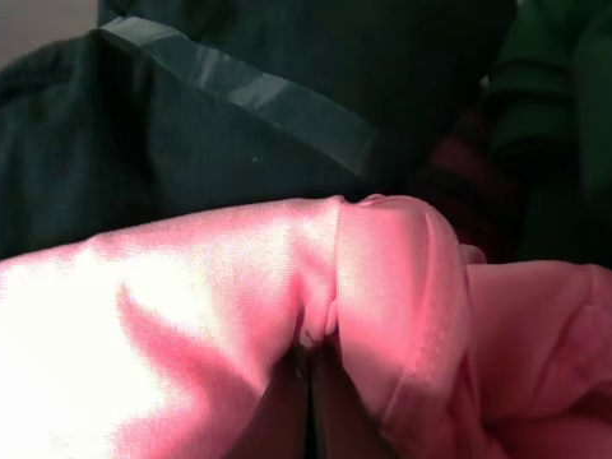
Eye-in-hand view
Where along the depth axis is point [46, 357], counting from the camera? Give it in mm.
Estimated at 103 mm.
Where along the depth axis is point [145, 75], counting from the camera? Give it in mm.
Estimated at 126 mm.
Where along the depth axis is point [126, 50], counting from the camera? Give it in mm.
Estimated at 127 mm.
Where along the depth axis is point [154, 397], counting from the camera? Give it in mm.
Estimated at 93 mm.
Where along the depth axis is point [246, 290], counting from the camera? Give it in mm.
Estimated at 91 mm.
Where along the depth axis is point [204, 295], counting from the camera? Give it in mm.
Estimated at 94 mm.
